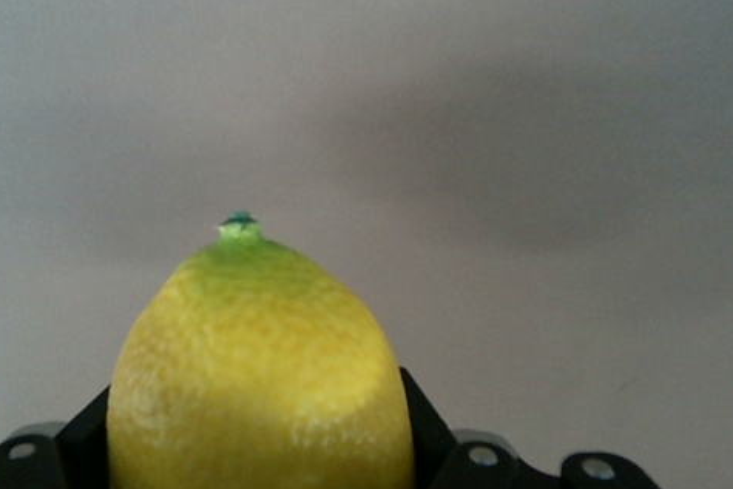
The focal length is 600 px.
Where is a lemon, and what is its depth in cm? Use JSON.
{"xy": [260, 417], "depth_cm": 10.0}
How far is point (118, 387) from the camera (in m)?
0.117
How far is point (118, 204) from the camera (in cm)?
28.5
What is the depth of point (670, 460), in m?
0.329
